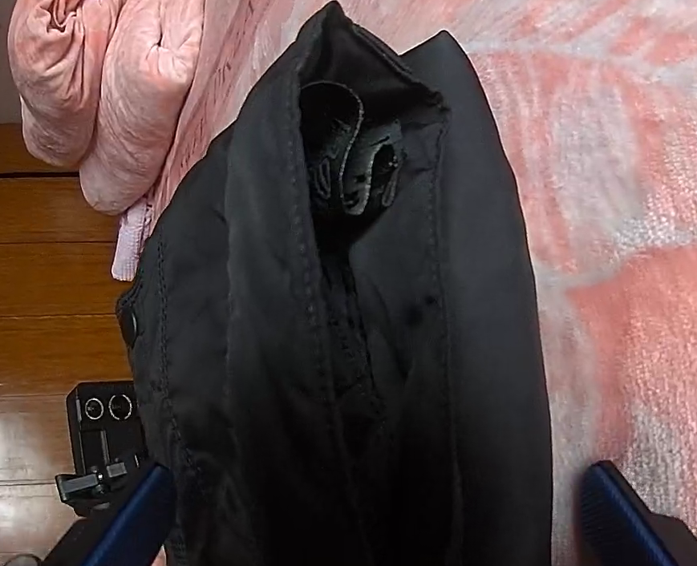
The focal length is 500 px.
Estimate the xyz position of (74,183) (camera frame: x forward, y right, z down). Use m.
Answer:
(2.406, -1.528, -0.585)

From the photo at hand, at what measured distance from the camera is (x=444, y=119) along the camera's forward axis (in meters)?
0.127

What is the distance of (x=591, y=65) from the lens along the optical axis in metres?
0.101

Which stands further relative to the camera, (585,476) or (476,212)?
(476,212)

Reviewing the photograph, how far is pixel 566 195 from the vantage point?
110 mm

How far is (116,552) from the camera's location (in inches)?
2.97

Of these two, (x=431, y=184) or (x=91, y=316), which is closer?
(x=431, y=184)

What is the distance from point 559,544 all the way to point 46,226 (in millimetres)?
2750

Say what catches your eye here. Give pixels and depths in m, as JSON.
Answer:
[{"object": "stand", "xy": [103, 438], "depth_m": 0.395}, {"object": "rolled pink quilt", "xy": [111, 54], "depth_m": 0.732}]

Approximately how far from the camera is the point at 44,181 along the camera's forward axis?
232.4 cm

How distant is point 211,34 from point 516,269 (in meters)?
0.689

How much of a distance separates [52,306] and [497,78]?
8.285 feet

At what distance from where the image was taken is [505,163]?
121 millimetres

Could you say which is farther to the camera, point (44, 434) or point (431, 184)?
point (44, 434)

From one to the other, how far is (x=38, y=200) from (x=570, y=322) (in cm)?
282.0

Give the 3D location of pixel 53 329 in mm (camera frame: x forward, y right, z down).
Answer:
(2106, -1458, 196)

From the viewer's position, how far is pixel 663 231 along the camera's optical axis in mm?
86

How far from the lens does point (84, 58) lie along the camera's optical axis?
71.4 centimetres
